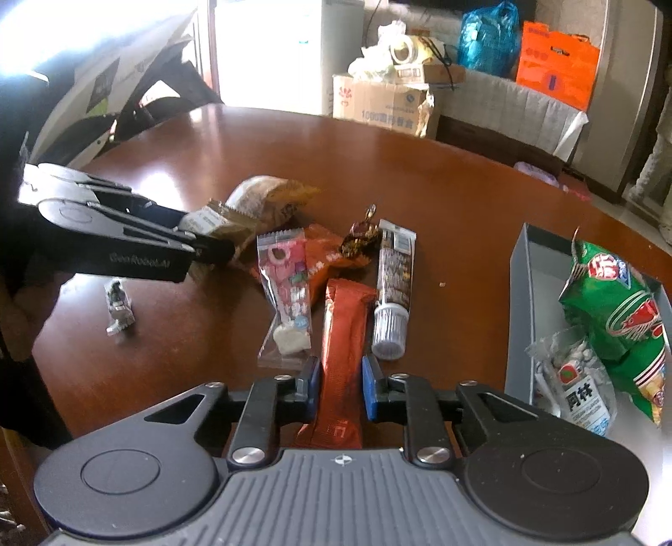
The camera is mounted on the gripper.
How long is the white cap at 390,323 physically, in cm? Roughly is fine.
roughly 4 cm
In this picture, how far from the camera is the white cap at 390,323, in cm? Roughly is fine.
roughly 18 cm
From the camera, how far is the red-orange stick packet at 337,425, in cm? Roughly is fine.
roughly 12 cm
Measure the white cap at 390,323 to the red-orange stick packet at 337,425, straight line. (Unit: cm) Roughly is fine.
roughly 8 cm
